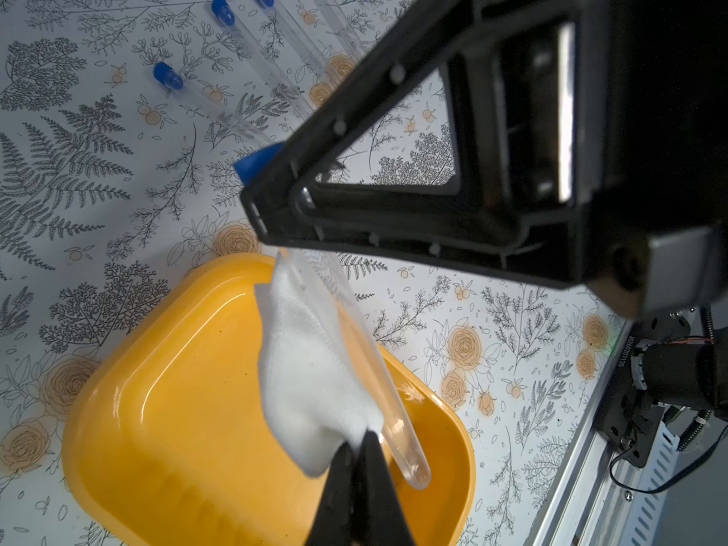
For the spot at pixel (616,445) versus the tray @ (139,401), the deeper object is the spot at pixel (616,445).
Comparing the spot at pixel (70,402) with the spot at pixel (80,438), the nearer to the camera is the spot at pixel (80,438).
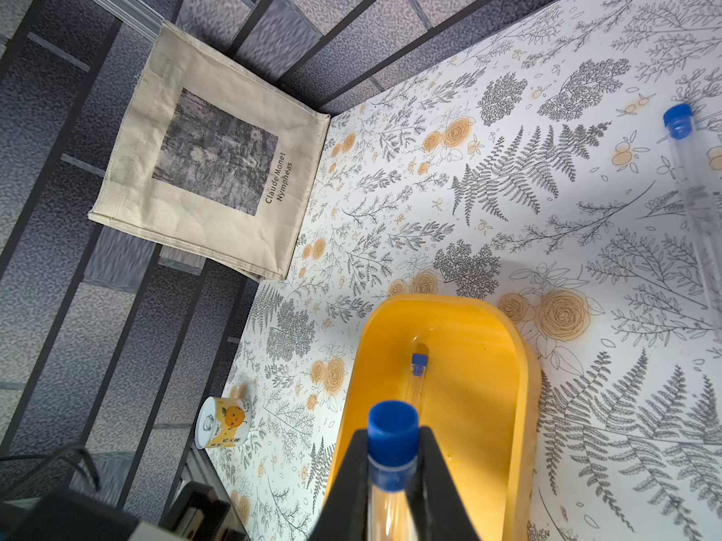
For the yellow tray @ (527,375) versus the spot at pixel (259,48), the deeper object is the spot at pixel (259,48).
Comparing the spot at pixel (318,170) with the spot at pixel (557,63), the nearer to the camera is the spot at pixel (557,63).
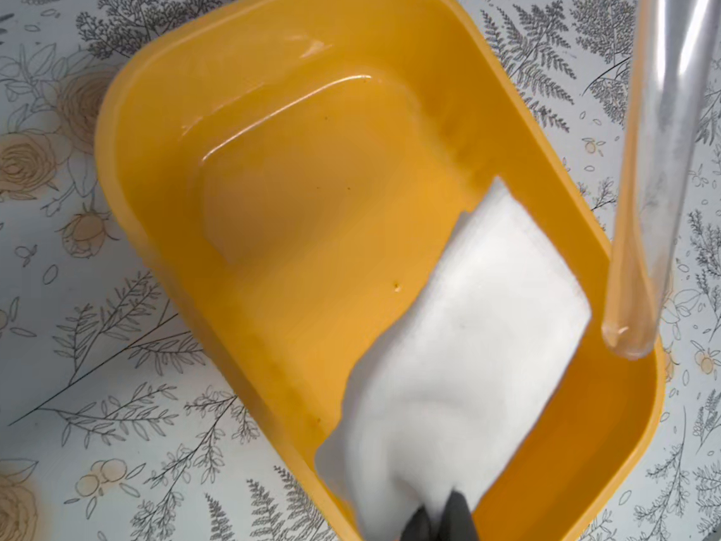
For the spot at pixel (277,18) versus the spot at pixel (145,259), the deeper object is the spot at pixel (277,18).
